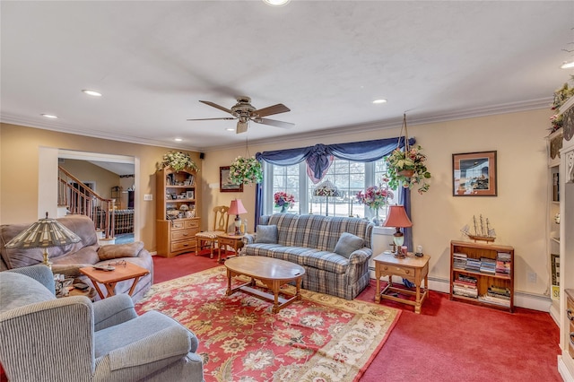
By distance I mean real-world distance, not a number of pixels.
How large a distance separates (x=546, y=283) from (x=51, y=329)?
4.50 meters

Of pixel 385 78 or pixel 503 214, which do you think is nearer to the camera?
pixel 385 78

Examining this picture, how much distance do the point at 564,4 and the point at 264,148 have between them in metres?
4.60

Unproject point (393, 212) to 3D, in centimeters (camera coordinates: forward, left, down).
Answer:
(346, -142, 29)

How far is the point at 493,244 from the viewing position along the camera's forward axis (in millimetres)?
3270

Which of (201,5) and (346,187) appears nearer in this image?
(201,5)

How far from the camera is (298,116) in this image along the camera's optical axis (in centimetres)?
377

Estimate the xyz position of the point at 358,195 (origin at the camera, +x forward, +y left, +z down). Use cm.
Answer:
(427, -117, 8)

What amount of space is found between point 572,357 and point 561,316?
30 cm

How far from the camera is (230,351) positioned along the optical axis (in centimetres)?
228

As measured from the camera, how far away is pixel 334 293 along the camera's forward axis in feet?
11.3

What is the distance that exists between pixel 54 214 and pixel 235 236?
119 inches

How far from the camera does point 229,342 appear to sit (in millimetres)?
2398

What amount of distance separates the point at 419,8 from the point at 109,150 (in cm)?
548

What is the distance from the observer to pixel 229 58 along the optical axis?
212cm

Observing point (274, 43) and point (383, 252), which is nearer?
point (274, 43)

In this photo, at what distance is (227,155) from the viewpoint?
20.4 feet

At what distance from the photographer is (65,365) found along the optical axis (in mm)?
1153

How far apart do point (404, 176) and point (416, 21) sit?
2174mm

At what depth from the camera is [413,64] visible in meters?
2.21

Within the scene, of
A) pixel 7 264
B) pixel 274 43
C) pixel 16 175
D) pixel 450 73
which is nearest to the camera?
pixel 274 43

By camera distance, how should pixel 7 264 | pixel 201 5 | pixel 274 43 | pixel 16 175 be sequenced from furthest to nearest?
1. pixel 16 175
2. pixel 7 264
3. pixel 274 43
4. pixel 201 5

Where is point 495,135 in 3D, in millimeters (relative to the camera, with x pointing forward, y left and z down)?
(3320, -2669, -706)
